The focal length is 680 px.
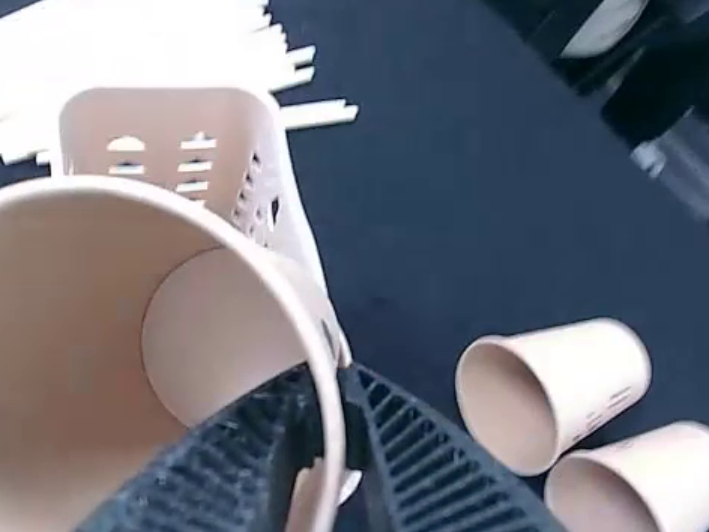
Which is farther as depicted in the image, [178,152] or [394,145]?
[394,145]

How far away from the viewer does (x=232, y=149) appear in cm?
27.5

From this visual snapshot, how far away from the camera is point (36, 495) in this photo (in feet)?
0.491

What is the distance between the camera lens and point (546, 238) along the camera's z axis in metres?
0.422

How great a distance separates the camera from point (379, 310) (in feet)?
1.224

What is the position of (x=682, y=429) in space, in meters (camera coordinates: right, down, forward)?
(0.180, 0.090, 0.364)

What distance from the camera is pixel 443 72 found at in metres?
0.436

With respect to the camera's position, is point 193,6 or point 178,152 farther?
point 193,6

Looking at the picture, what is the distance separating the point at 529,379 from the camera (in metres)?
0.383

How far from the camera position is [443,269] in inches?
15.46

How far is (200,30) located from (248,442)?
339 mm

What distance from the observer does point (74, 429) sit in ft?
0.547

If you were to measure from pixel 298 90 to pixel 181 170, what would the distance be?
0.464 feet

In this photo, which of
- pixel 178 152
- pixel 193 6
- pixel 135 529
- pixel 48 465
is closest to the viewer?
pixel 135 529

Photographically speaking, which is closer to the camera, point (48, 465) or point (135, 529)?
point (135, 529)

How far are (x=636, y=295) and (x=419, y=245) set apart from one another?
15.1 centimetres

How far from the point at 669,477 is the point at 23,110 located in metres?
0.369

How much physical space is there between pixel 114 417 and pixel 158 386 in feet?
0.060

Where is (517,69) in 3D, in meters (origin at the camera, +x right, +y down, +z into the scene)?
(0.111, -0.133, 0.456)

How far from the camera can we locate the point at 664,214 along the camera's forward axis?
17.98 inches

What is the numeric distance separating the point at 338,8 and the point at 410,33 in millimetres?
49

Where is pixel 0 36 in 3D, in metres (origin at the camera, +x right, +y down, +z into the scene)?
(-0.182, -0.118, 0.361)

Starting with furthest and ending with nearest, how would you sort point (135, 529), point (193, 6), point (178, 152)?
point (193, 6)
point (178, 152)
point (135, 529)
